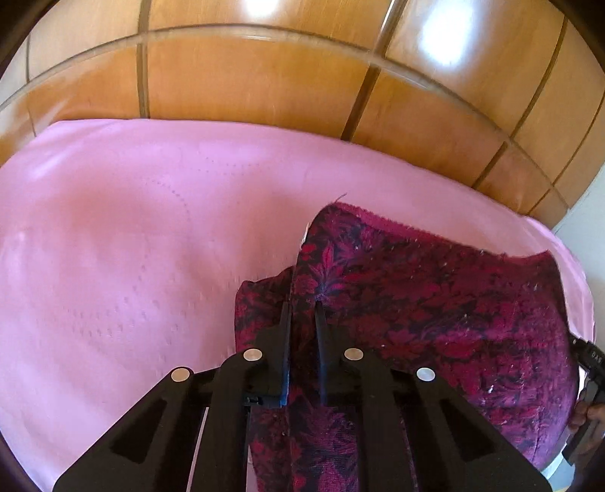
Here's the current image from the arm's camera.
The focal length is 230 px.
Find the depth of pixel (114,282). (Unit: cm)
12.8 cm

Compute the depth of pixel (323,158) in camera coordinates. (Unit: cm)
28.9 cm

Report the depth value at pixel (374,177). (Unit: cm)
29.2 cm

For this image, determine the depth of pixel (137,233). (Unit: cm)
15.7 cm

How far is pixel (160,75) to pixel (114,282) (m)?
0.326 m

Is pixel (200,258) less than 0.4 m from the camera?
yes

